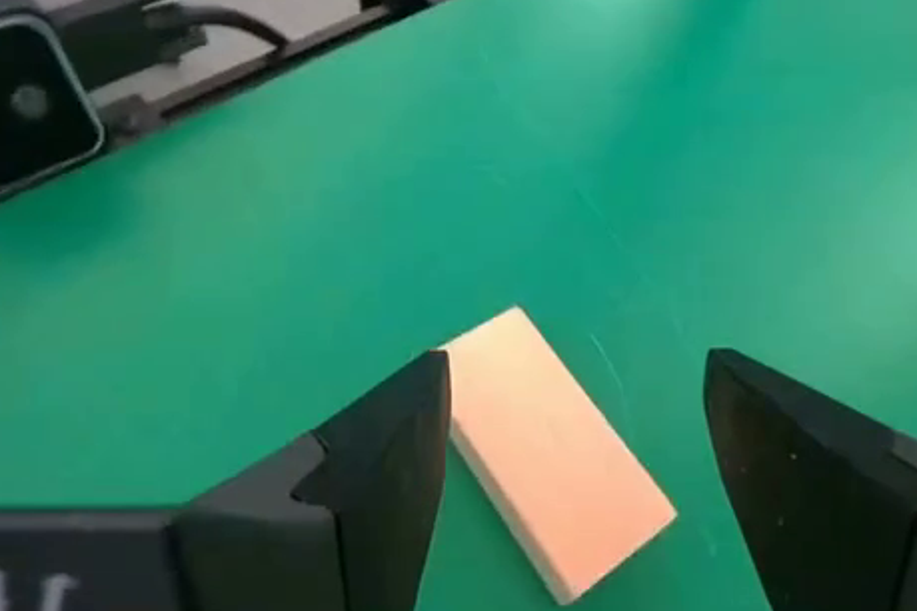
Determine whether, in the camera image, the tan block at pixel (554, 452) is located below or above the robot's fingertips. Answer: below
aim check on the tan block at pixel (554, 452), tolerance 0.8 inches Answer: no
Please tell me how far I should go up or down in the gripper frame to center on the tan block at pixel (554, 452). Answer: 1.4 inches down
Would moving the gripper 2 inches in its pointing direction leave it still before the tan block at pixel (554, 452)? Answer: no
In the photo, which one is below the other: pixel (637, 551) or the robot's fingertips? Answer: pixel (637, 551)
